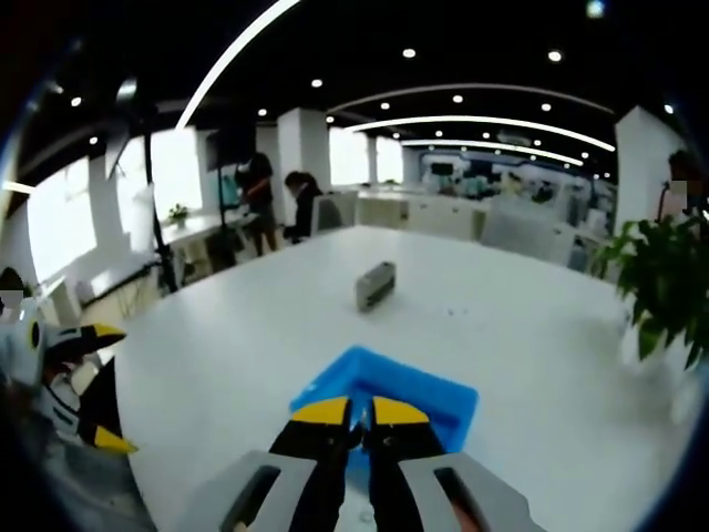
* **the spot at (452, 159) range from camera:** 476.5 centimeters
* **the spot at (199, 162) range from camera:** 299.6 centimeters
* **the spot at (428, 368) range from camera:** 32.0 centimeters
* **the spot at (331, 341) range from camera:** 38.7 centimeters
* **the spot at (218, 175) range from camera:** 140.1 centimeters
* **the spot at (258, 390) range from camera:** 28.5 centimeters
